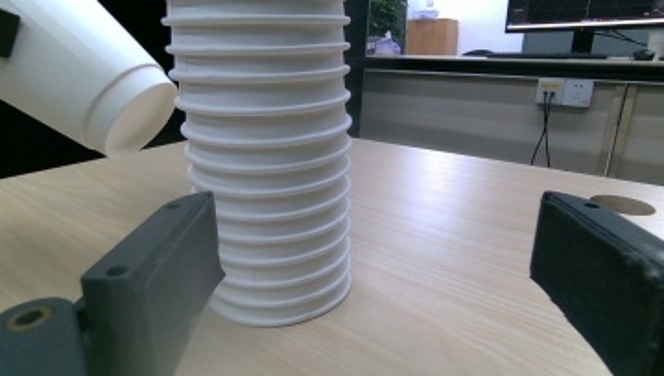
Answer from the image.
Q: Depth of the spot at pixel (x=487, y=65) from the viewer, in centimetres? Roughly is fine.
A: 150
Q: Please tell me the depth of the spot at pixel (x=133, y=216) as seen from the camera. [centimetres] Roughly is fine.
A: 35
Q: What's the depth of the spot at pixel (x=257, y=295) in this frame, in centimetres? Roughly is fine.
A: 20
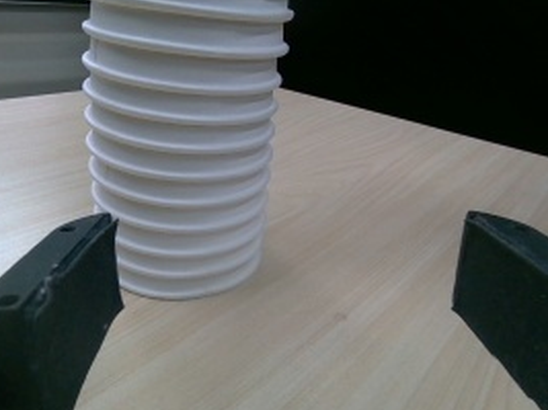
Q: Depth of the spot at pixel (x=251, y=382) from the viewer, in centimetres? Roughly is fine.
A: 17
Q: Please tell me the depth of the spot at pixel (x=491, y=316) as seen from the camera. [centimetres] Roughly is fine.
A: 9
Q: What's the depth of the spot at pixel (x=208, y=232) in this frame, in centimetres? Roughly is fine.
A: 19
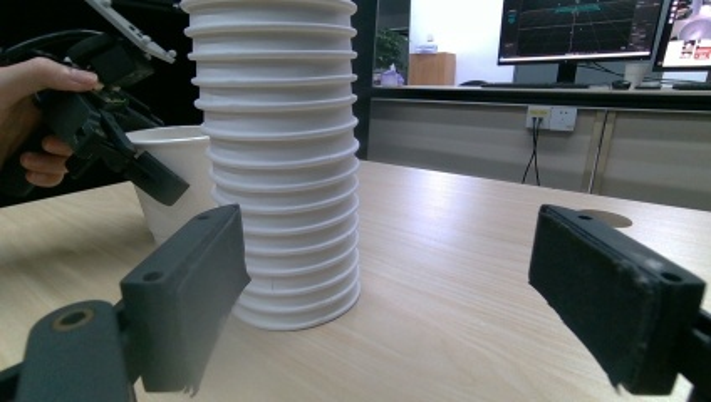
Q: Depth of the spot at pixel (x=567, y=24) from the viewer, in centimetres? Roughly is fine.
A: 145
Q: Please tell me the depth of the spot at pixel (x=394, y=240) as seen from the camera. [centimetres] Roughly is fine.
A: 32
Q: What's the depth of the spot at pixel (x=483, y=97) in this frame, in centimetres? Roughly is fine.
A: 153
